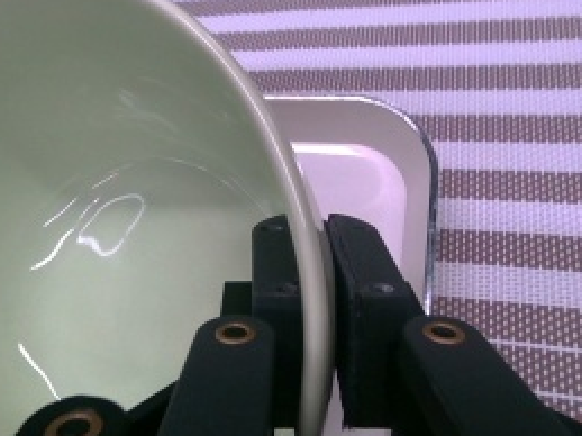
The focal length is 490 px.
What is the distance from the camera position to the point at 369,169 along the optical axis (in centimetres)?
17.4

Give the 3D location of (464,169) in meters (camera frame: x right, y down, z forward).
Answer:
(0.059, -0.017, 0.171)

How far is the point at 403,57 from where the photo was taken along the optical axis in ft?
0.648

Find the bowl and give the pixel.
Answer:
(55,237)

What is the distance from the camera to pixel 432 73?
191 mm

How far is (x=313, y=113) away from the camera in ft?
0.579

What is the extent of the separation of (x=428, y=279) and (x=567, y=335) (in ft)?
0.144

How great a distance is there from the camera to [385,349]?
0.244ft

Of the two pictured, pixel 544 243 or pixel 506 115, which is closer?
pixel 544 243

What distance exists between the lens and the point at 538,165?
16.6 cm

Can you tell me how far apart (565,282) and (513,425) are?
11.0 centimetres

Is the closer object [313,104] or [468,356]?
[468,356]

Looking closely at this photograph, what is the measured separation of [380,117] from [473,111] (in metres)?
0.038

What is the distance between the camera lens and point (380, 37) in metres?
0.205

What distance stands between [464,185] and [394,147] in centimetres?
2.7

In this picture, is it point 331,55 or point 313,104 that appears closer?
point 313,104

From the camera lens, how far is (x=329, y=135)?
180 millimetres

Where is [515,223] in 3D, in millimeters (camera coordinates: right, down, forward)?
(72, 2, 159)

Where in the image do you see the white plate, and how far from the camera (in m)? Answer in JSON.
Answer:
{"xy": [362, 165], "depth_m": 0.176}
